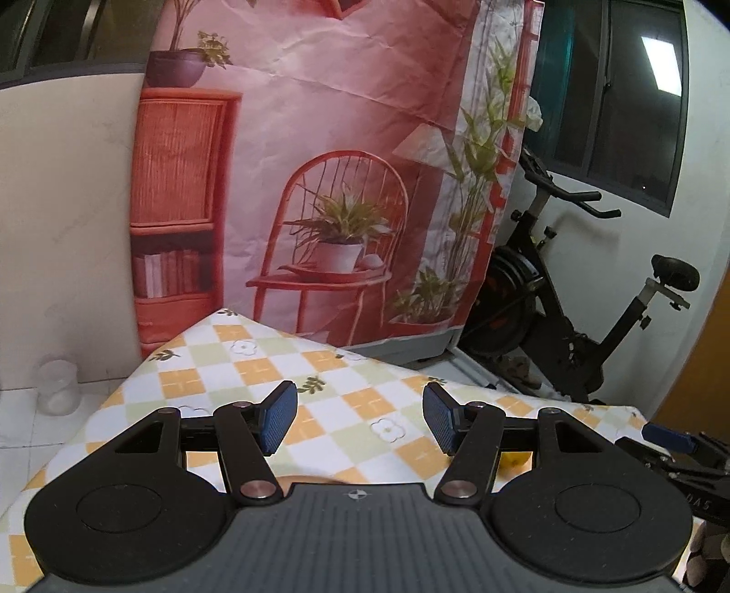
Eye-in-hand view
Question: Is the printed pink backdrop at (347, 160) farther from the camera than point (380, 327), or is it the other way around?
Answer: point (380, 327)

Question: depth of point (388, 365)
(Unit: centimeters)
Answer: 55.8cm

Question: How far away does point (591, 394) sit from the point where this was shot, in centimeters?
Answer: 127.1cm

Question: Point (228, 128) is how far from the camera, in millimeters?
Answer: 598mm

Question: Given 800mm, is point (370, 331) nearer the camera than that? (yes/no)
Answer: no

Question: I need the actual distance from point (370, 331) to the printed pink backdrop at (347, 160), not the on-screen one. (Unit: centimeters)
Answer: 56.2cm

